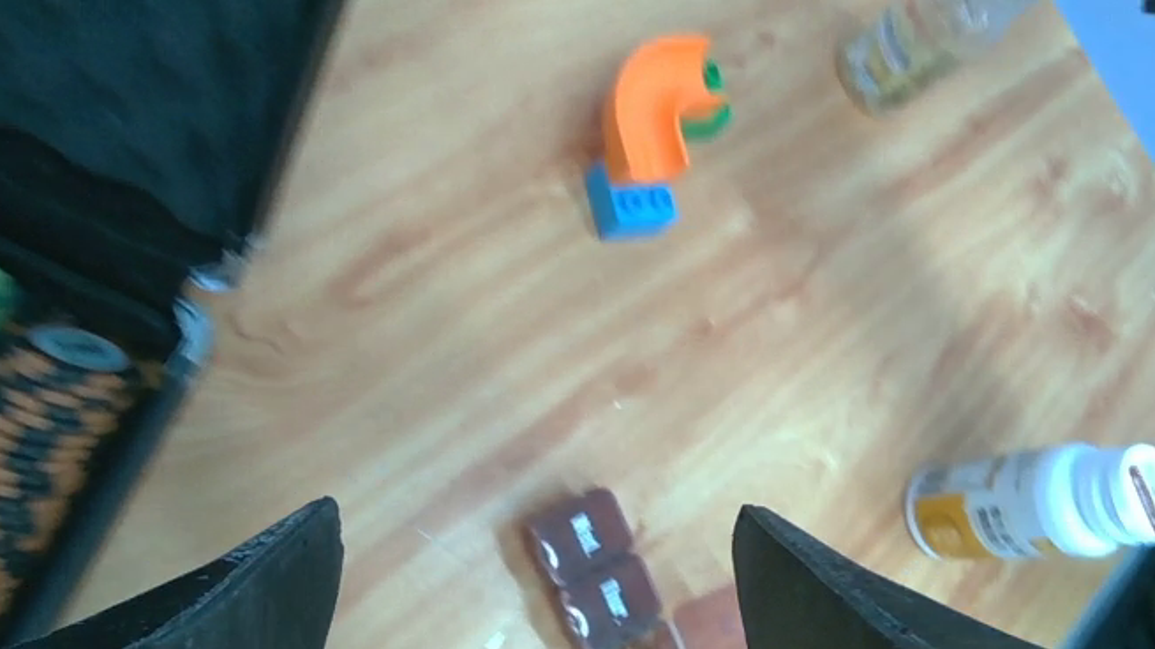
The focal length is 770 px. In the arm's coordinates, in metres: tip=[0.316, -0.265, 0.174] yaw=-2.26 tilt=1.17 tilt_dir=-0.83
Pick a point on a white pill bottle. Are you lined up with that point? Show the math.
White pill bottle: pixel (1083, 501)
Going straight down, the gripper lands at: (402, 574)
Gap right in the image ≈ 0.265 m
Gap up in the image ≈ 0.032 m
Image right, in the arm's axes = (cos(yaw), sin(yaw)) = (cos(-2.26), sin(-2.26)) = (-0.636, -0.772)
Image up, in the arm's axes = (-sin(yaw), cos(yaw)) = (0.772, -0.636)
Move = gap right × image right + gap up × image up = 0.265 × (-0.636, -0.772) + 0.032 × (0.772, -0.636) = (-0.144, -0.225) m
New position = tip + move = (0.316, -0.265) + (-0.144, -0.225) = (0.172, -0.490) m
Distance to move = √((-0.144)² + (-0.225)²) = 0.267 m
Lined up (within 0.02 m)? 0.267 ≥ 0.02, so no
